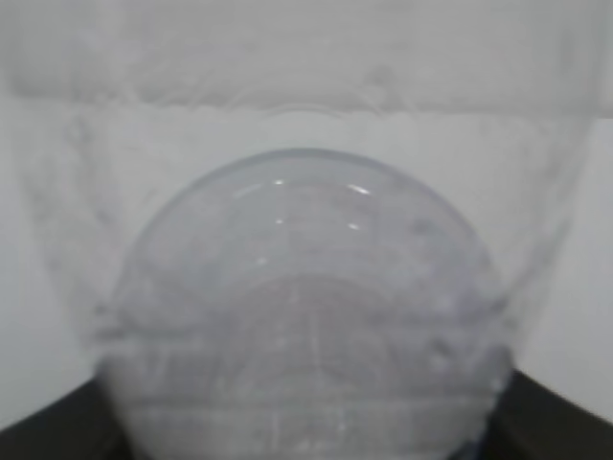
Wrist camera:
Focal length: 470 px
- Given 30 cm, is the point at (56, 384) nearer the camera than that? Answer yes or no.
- yes
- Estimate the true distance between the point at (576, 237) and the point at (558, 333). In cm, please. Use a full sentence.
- The straight-line distance between the point at (576, 237) and the point at (558, 333) is 6.5 cm.
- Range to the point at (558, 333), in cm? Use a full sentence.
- Seen from the camera, the point at (558, 333) lies at a depth of 20.3 cm.
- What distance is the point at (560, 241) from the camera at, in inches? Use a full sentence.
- The point at (560, 241) lies at roughly 9.6 in from the camera.
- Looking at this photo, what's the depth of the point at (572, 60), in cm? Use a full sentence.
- In camera coordinates, the point at (572, 60) has a depth of 31.8 cm.
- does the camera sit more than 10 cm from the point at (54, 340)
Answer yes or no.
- yes
